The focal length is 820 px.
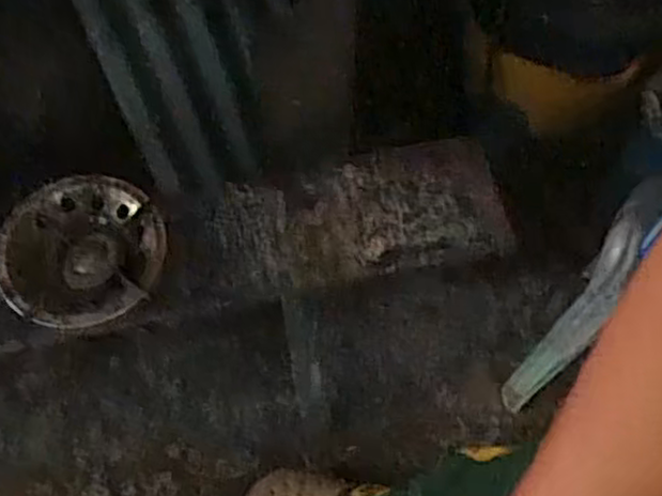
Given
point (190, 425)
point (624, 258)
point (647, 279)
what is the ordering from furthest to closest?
point (190, 425) > point (624, 258) > point (647, 279)

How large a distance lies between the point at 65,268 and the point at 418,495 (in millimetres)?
578

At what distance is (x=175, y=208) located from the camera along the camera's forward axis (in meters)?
1.20

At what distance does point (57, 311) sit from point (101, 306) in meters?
0.05

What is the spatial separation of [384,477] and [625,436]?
1.00 meters

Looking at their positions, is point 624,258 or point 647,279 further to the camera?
point 624,258

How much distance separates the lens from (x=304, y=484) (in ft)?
4.14

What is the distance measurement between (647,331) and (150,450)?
3.465 feet

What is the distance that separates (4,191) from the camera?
3.547 ft

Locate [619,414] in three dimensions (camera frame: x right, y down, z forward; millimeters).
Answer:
(130, 75, 369)

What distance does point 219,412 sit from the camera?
1.28 meters

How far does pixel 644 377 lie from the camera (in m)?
0.37

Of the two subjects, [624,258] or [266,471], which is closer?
[624,258]

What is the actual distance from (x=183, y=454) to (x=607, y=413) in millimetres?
1013

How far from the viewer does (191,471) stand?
1288 mm

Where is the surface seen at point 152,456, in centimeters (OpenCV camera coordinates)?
(-28.4, 33.2, 128.9)

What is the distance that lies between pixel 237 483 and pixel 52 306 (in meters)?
0.48

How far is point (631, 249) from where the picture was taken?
1036 millimetres

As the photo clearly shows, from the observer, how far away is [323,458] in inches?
52.12

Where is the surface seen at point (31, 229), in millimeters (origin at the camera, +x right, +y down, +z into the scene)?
(-387, -24, 1045)

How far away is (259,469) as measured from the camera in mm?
1309

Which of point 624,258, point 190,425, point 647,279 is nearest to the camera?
point 647,279

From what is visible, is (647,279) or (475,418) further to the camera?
(475,418)
